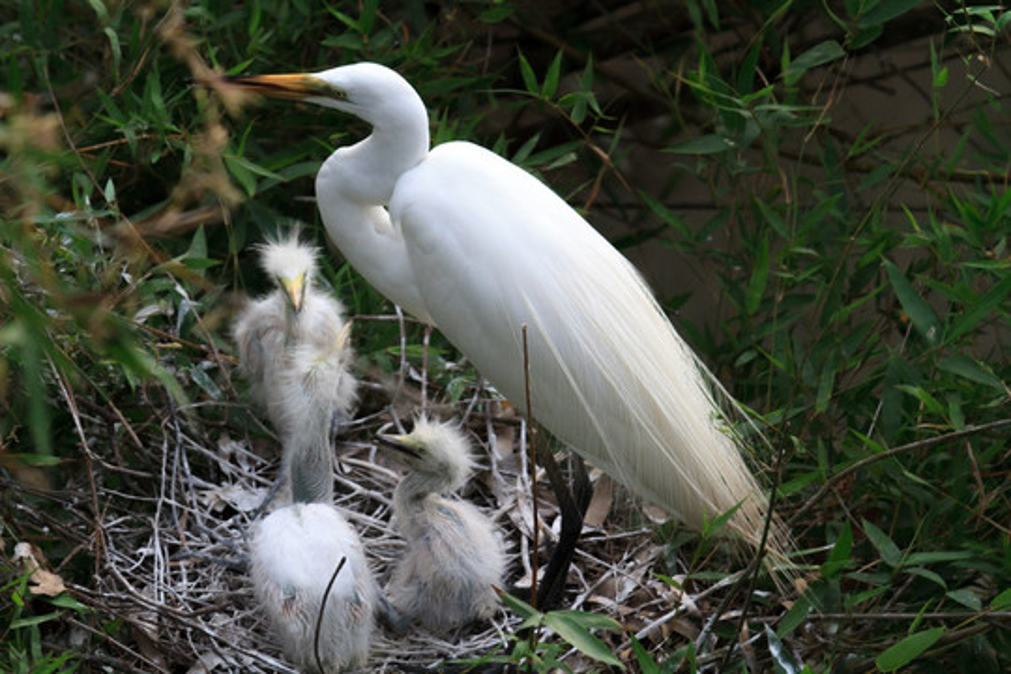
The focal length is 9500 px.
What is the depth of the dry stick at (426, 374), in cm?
1015.6
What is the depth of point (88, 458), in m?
9.83
